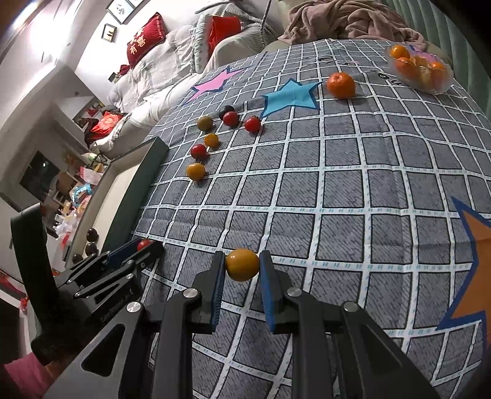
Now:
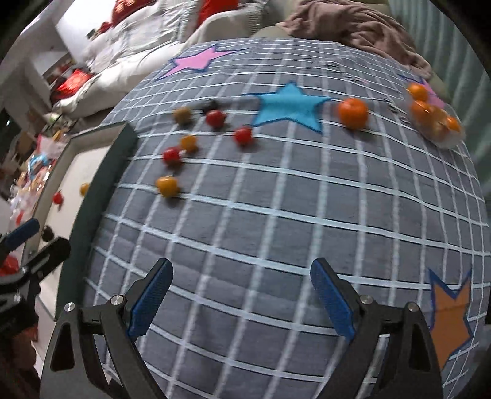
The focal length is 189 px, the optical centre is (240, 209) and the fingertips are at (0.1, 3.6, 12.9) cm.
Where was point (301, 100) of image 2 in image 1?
[299, 89]
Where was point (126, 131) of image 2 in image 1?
[158, 143]
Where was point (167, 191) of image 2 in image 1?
[195, 174]
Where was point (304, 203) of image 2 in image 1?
[307, 158]
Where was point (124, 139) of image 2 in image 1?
[157, 149]
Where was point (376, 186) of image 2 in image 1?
[372, 133]
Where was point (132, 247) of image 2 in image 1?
[167, 223]
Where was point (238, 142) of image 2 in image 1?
[250, 130]
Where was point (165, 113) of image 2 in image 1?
[191, 125]
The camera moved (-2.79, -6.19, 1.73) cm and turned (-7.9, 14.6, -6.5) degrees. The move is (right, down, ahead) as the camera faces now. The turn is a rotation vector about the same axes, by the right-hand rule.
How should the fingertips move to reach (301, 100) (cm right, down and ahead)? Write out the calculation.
In image 1: (299, 89)
Lens distortion: too large to triangulate
Depth by eye ≈ 20.3 cm
Right of the camera ≈ 7.8 cm
Down from the camera ≈ -14.0 cm
From the fingertips = (right, down, depth) - fingertips = (7.8, -14.0, 20.3) - (0.1, 3.6, 12.9) = (7.7, -17.6, 7.4) cm
If I closed now, would that point be between the fingertips? no
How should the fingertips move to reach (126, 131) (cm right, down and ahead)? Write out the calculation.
In image 1: (158, 143)
Lens distortion: too large to triangulate
Depth by eye ≈ 22.2 cm
Right of the camera ≈ -16.7 cm
Down from the camera ≈ -11.4 cm
From the fingertips = (right, down, depth) - fingertips = (-16.7, -11.4, 22.2) - (0.1, 3.6, 12.9) = (-16.8, -15.0, 9.3) cm
If I closed now, would that point be between the fingertips? no
